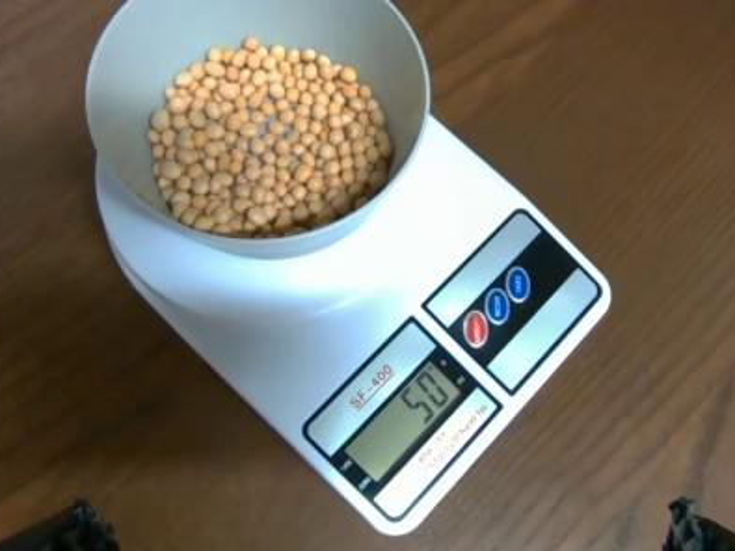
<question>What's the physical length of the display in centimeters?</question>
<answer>5.2 cm</answer>
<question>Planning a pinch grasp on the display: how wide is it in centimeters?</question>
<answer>1.9 cm</answer>
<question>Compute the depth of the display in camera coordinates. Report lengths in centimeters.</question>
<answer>25.6 cm</answer>
